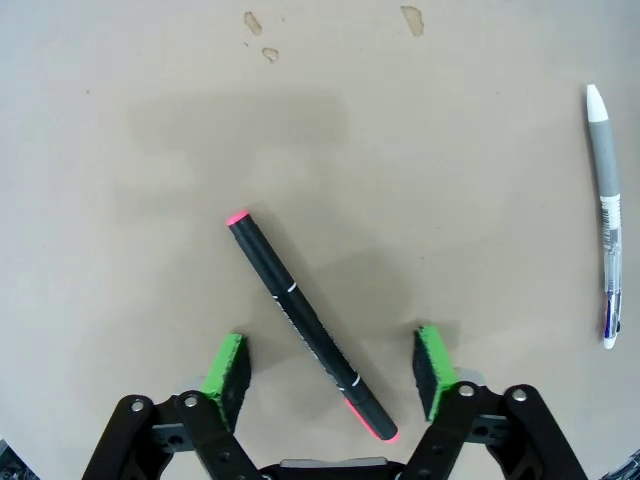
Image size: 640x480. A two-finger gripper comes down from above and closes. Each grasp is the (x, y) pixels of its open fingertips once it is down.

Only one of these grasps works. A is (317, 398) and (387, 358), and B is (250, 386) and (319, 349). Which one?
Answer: A

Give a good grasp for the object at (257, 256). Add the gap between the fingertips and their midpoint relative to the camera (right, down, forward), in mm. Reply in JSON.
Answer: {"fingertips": [[291, 359], [358, 325]], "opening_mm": 33, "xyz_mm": [2, 41, 147]}

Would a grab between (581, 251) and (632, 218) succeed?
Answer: Yes

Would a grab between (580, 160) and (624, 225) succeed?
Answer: No

